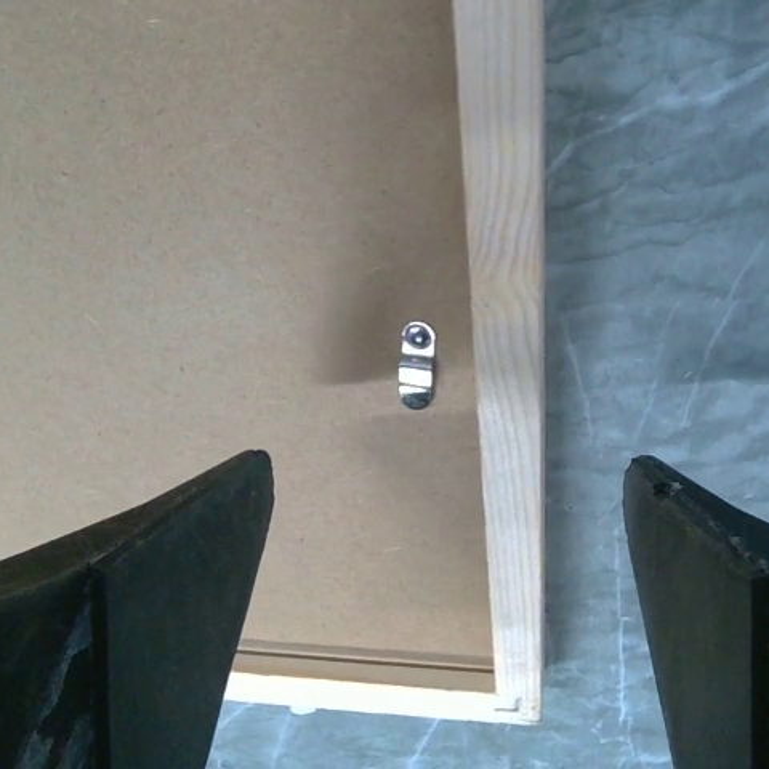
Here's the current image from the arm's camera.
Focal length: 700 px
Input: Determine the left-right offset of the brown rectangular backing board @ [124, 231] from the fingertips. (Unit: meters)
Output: left: 0.075
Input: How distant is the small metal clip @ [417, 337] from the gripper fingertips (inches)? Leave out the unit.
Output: 1.3
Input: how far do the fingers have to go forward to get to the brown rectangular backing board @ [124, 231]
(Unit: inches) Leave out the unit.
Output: 1.9
